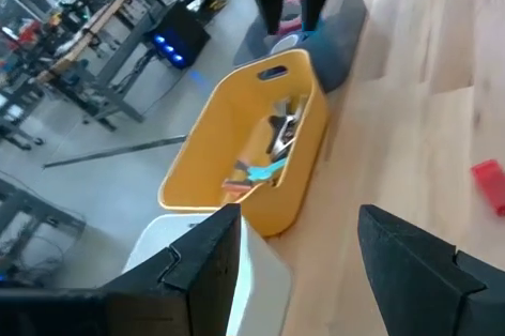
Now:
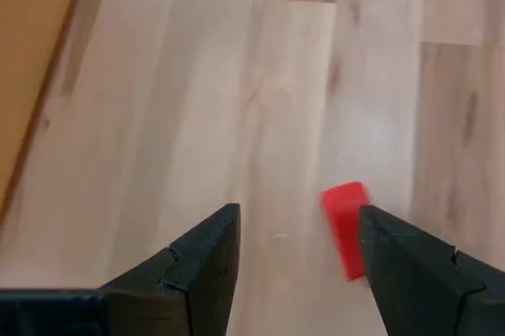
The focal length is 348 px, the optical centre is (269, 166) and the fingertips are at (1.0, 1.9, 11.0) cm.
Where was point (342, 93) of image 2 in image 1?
[484, 126]
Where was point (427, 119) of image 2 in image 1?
out of view
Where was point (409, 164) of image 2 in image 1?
out of view
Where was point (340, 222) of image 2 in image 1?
[482, 178]
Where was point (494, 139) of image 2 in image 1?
out of view
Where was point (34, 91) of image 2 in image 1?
[313, 158]
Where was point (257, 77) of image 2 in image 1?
[427, 131]
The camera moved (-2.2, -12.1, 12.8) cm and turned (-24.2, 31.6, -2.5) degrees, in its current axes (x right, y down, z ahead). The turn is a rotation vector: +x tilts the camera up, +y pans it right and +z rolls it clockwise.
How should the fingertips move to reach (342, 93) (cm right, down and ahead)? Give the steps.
Match in image 1: (484, 126)
Lens distortion: small
Corrected for the turn = (484, 126) rotated by (24.2, -31.6, 2.5) degrees = (284, -17)
Shift in y = -17 − 93 = -110 px
Pixels from centre = -17 − 166 = -183 px
Depth = (focal length × move down − pixels from centre × move ahead) ÷ shift = (348 × (-12.1) − (-183) × 12.8) ÷ (-110) = (-4210.8 − (-2342.4)) ÷ (-110) = -1868.4 ÷ (-110) = 17.0 cm
Right of the camera = (x − centre x) × depth ÷ focal length = (342 − 269) × 17.0 ÷ 348 = 3.6 cm
Down from the camera = (y − centre y) × depth ÷ focal length = (93 − 166) × 17.0 ÷ 348 = -3.6 cm
Offset = (right, down, depth) − fingertips = (3.6, -3.6, 17.0) − (1.0, 1.9, 11.0) = (2.6, -5.5, 6.0) cm
Would closing now pinch that exact spot? no
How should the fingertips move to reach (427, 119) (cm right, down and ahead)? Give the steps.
Match in image 1: out of view, so can't triangulate
Depth by eye ≈ 16.4 cm
Right of the camera = (x − centre x) × depth ÷ focal length = (427 − 269) × 16.4 ÷ 348 = 7.4 cm
Down from the camera = (y − centre y) × depth ÷ focal length = (119 − 166) × 16.4 ÷ 348 = -2.2 cm
Offset = (right, down, depth) − fingertips = (7.4, -2.2, 16.4) − (1.0, 1.9, 11.0) = (6.4, -4.1, 5.4) cm
Would closing now pinch that exact spot? no
